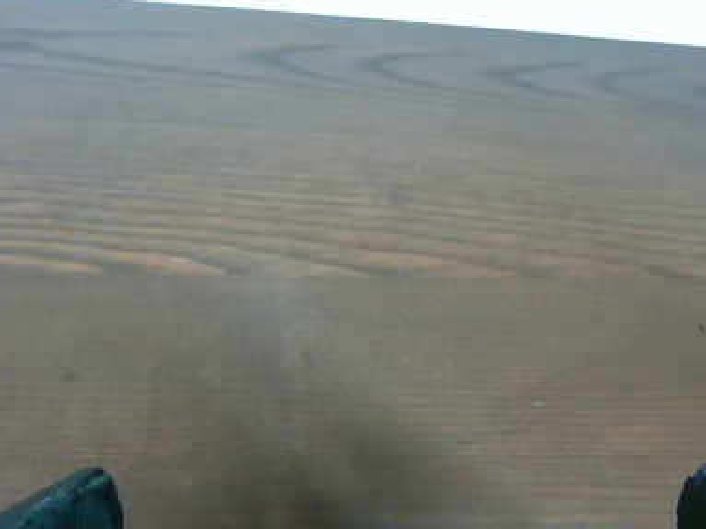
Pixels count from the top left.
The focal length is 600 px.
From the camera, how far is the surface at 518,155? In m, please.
0.422 meters

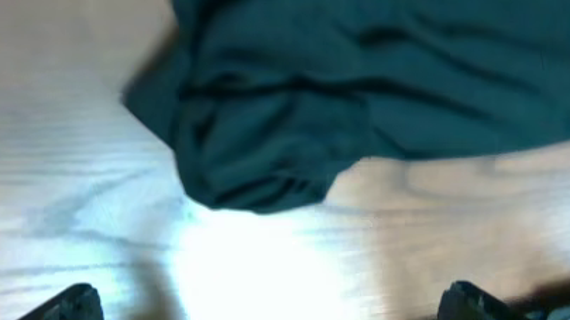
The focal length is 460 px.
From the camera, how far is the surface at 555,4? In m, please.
0.428 meters

